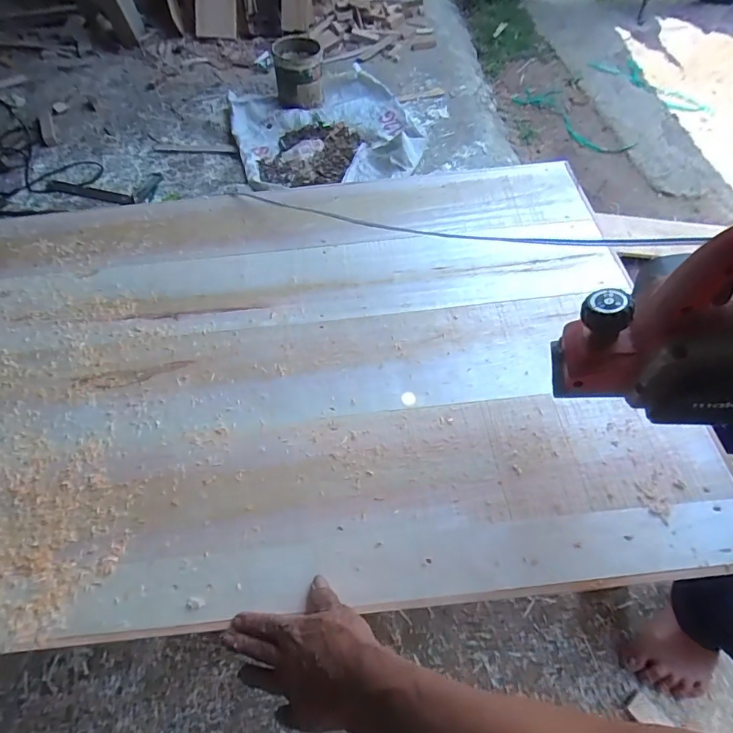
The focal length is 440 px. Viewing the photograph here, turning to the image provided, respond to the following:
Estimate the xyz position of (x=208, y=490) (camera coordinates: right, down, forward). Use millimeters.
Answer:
(-194, 152, 535)

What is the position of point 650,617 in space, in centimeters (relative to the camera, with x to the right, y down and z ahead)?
(47.1, 41.7, 72.5)

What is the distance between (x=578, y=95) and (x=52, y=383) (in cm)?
214.6

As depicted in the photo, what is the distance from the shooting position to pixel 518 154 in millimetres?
1542

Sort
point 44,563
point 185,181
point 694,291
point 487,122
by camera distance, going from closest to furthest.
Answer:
1. point 694,291
2. point 44,563
3. point 185,181
4. point 487,122

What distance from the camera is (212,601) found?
18.61 inches

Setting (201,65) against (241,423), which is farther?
(201,65)

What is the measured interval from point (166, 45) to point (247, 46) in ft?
1.211

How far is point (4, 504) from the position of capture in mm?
534

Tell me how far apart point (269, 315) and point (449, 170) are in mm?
1004

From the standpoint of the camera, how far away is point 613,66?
194.0 centimetres

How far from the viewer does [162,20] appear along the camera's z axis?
182.5cm

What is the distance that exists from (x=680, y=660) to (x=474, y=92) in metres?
1.892

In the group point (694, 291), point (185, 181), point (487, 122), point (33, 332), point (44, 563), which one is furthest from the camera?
point (487, 122)

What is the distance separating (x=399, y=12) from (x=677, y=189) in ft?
4.873

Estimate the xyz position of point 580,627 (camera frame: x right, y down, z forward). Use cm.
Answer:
(35.8, 43.8, 73.3)

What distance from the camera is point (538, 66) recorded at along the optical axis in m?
2.037

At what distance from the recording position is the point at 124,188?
1.390 m

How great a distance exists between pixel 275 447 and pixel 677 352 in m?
0.440

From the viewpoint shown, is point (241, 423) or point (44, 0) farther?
point (44, 0)

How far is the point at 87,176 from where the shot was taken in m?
1.389

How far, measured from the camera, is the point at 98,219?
0.789m

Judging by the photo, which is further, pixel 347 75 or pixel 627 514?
pixel 347 75
